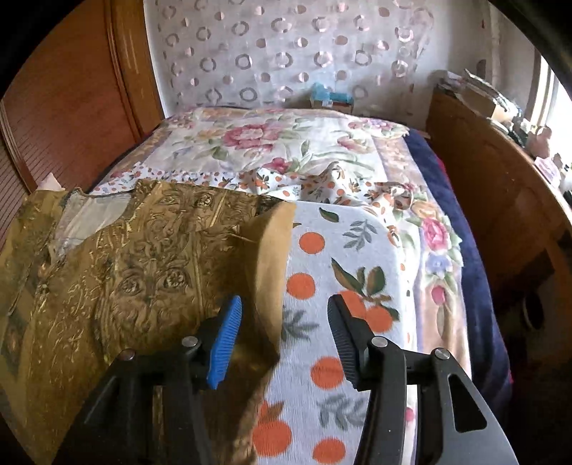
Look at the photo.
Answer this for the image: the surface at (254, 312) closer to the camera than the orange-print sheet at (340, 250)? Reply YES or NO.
YES
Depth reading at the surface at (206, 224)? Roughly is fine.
About 0.17 m
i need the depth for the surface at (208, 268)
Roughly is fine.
About 0.15 m
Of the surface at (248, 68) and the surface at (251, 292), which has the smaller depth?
The surface at (251, 292)
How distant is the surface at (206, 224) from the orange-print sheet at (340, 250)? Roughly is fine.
About 0.10 m
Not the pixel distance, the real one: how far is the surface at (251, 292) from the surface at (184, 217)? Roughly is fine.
About 0.09 m
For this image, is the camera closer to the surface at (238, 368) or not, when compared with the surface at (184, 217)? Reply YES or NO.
YES
